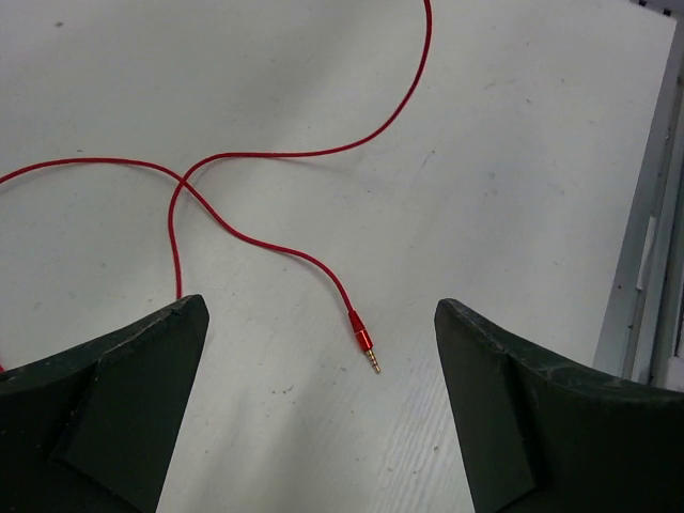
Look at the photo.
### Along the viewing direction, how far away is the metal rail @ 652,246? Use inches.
12.3 in

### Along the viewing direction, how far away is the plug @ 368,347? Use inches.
9.7 in

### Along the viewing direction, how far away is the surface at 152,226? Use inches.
10.7 in

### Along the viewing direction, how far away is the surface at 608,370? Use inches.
10.3 in

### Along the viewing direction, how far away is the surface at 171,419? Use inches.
4.8 in

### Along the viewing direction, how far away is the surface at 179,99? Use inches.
12.8 in

